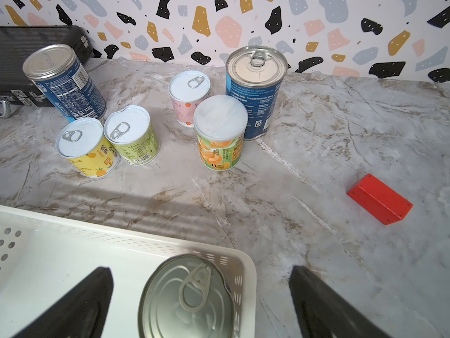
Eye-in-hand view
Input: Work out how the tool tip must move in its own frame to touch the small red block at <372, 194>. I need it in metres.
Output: Right 0.225 m / down 0.054 m / forward 0.151 m.
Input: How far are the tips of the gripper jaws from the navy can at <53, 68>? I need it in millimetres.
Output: 381 mm.
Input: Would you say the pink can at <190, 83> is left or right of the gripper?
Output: Left.
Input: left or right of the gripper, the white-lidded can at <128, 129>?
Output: Left.
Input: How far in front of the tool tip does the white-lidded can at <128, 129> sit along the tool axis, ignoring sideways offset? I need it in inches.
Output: 9.0 in.
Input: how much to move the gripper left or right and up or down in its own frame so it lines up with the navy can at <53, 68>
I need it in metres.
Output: Left 0.246 m / up 0.085 m.
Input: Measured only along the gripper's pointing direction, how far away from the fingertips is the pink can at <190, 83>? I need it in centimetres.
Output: 30.3 cm.
